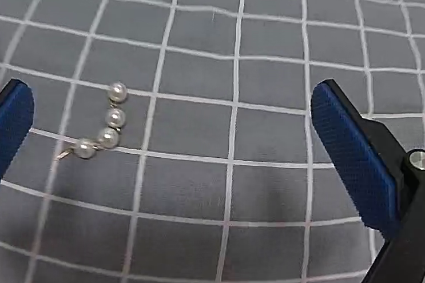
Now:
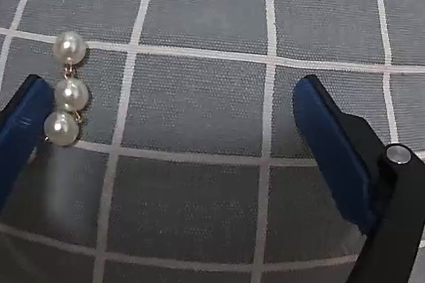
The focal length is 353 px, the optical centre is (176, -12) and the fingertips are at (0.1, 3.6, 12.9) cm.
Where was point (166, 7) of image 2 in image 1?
[173, 70]
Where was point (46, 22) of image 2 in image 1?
[98, 75]
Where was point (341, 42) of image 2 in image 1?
[279, 97]
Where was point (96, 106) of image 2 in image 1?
[131, 128]
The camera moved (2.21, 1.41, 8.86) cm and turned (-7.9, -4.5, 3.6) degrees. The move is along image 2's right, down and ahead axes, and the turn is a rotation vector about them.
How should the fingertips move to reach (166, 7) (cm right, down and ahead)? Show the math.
Same point in image 1: (173, 70)
Lens distortion: small
Without the rotation = (173, 70) rotated by (7.9, 4.5, -3.6) degrees = (204, 19)
Disparity in x = 204 - 166 = 38 px
Pixels from centre = 204 - 176 = 28 px
Depth = (focal length * move right - pixels from centre * move ahead) / disparity = (353 * 2.21 - 28 * 8.86) / 38 = (780.13 - 248.08) / 38 = 532.05 / 38 = 14.0 cm
Right of the camera = (x - centre x) * depth / focal length = (166 - 176) * 14.0 / 353 = -0.4 cm
Down from the camera = (y - centre y) * depth / focal length = (7 - (-12)) * 14.0 / 353 = 0.8 cm
From the fingertips = (right, down, depth) - fingertips = (-0.4, 0.8, 14.0) - (0.1, 3.6, 12.9) = (-0.5, -2.8, 1.1) cm
If I closed now, would that point be between the fingertips? no
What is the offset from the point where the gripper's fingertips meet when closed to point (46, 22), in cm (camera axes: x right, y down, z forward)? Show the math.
Same point in image 1: (98, 75)
Lens distortion: small
Without the rotation = (98, 75) rotated by (7.9, 4.5, -3.6) degrees = (132, 28)
Disparity in x = 132 - 46 = 86 px
Pixels from centre = 132 - 176 = -44 px
Depth = (focal length * move right - pixels from centre * move ahead) / disparity = (353 * 2.21 - (-44) * 8.86) / 86 = (780.13 - (-389.84)) / 86 = 1169.97 / 86 = 13.6 cm
Right of the camera ≈ -5.3 cm
Down from the camera ≈ 1.4 cm
From the fingertips = (right, down, depth) - fingertips = (-5.3, 1.4, 13.6) - (0.1, 3.6, 12.9) = (-5.4, -2.2, 0.7) cm
If I closed now, would that point be between the fingertips? no
